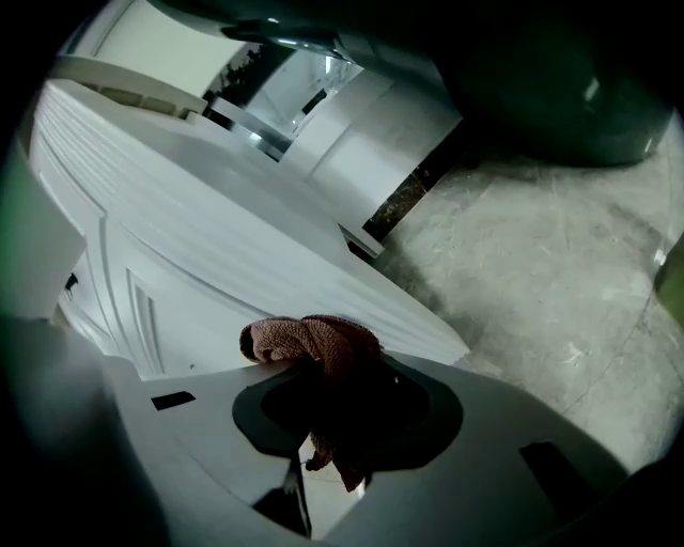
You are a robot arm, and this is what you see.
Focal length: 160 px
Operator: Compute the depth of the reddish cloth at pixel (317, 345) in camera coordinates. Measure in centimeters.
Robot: Approximately 8.9 cm.
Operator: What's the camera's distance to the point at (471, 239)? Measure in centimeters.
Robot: I'd say 29.9 cm.
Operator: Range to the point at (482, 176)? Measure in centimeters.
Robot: About 33.4 cm.
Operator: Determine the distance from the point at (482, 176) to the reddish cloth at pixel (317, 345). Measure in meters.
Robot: Looks like 0.561 m.
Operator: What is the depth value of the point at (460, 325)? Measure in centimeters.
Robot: Roughly 24.3 cm.
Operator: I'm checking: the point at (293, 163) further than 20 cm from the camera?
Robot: yes
